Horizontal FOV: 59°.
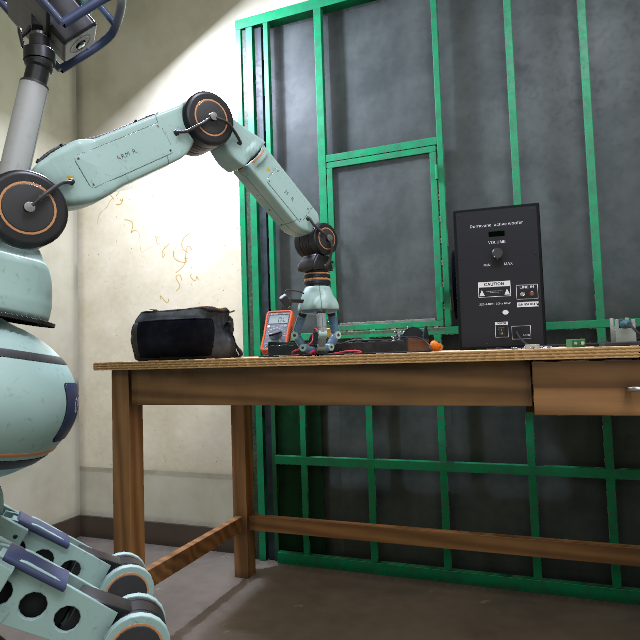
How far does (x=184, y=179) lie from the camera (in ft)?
7.76

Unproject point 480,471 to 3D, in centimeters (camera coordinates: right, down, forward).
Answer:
(51.9, 49.0, 183.1)

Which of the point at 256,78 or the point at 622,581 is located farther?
the point at 256,78

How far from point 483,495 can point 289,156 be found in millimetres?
1412

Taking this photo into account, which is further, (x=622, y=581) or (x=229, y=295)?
(x=229, y=295)

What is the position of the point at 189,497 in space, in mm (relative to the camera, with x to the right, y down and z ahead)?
(-528, 719, 2292)

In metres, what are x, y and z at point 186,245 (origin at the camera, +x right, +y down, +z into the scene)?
(-0.552, -0.308, 2.343)

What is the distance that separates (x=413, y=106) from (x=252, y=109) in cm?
62.6

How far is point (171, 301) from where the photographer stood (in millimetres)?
2359

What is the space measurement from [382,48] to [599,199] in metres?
0.94

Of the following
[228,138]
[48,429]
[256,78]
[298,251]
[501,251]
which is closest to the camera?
[48,429]

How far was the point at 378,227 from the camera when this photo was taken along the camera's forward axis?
2.00 metres

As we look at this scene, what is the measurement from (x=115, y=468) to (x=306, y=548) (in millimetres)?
889

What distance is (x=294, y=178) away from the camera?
2.17 m

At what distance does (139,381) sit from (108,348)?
1.14 meters

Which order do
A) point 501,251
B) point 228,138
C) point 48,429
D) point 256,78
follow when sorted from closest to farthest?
point 48,429, point 228,138, point 501,251, point 256,78

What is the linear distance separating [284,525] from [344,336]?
2.221 feet

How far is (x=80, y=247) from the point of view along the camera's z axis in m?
2.55

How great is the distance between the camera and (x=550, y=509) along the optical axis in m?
1.80

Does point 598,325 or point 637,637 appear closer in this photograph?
point 637,637

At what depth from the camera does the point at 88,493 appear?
2.48m

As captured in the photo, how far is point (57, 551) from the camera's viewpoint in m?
0.95

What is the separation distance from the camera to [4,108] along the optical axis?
2.24m
